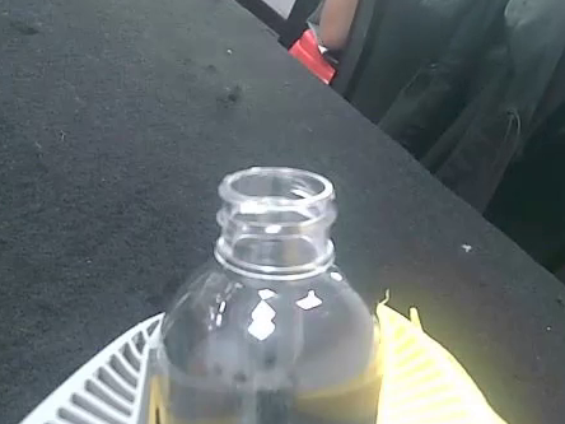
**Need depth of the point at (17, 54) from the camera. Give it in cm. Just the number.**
34.8

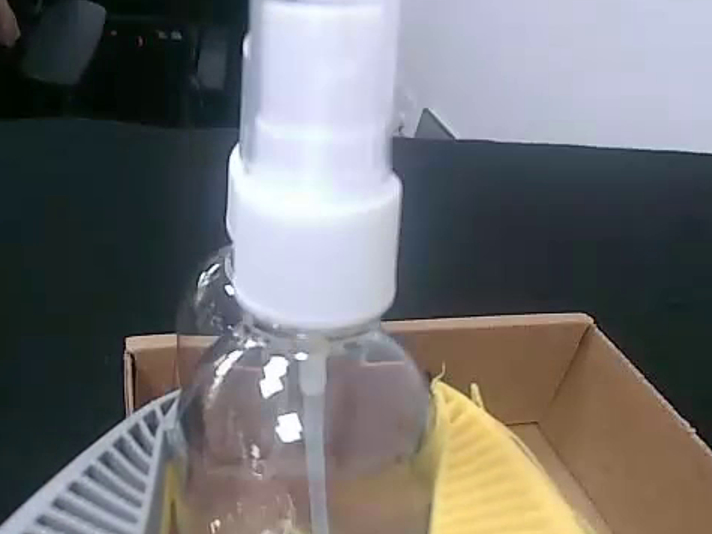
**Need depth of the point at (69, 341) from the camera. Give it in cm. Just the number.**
25.8

